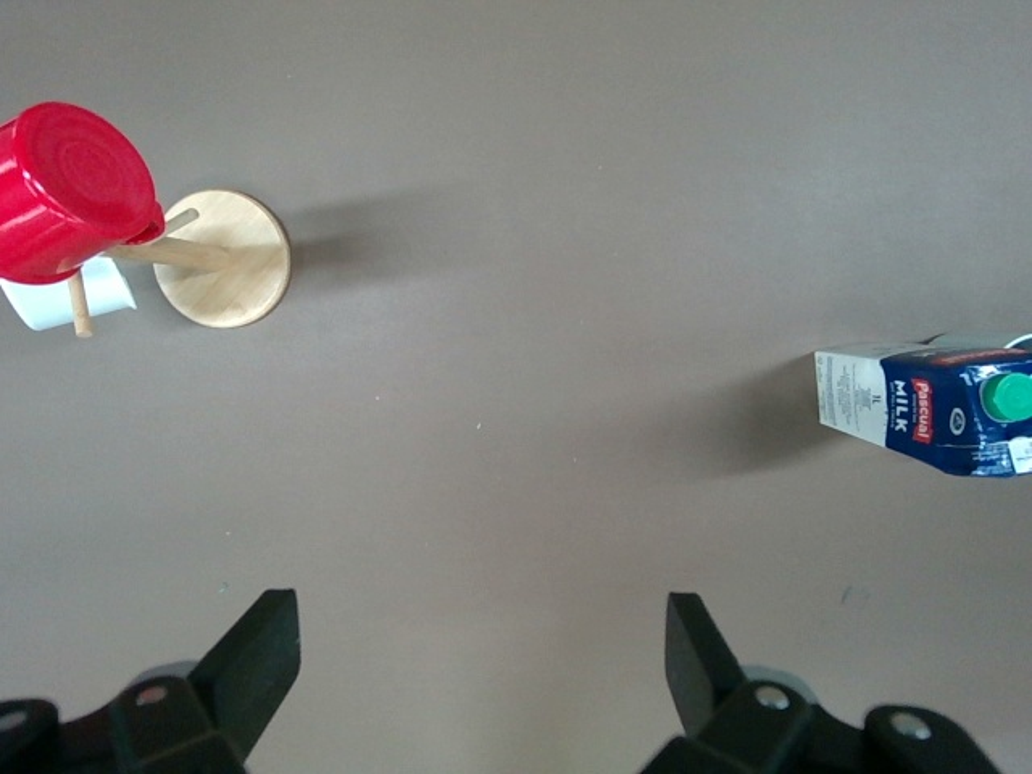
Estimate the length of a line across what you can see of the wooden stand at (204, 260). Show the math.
Real size ≈ 12.3 cm
Opposite edges: (171, 303), (252, 200)
Apparent size = √((252 - 171)² + (303 - 200)²) = 131 px
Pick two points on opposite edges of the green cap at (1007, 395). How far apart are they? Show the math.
Real size ≈ 3.0 cm
Opposite edges: (1007, 374), (1007, 421)
Apparent size = 421 - 374 = 47 px
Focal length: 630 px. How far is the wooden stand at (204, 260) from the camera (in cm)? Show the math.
Depth = focal length · real size / apparent size = 630 · 12.3 / 131 = 59.2 cm
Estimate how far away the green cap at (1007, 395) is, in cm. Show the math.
Depth = focal length · real size / apparent size = 630 · 3.0 / 47 = 40.2 cm
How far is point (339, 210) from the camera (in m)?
0.577
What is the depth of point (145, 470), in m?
0.614
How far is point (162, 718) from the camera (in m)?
0.100
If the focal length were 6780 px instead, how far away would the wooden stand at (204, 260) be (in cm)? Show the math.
Depth = focal length · real size / apparent size = 6780 · 12.3 / 131 = 636.6 cm
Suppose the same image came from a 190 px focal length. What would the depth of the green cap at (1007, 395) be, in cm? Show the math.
Depth = focal length · real size / apparent size = 190 · 3.0 / 47 = 12.1 cm
